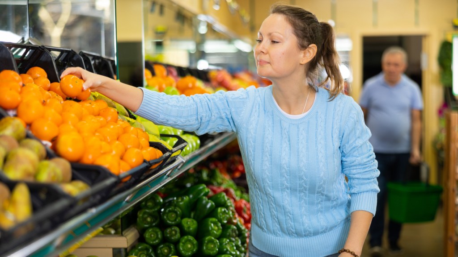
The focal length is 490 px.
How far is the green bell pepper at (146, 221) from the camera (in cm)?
230.3
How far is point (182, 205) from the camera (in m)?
2.506
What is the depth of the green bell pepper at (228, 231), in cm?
254.1
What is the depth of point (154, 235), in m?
2.262
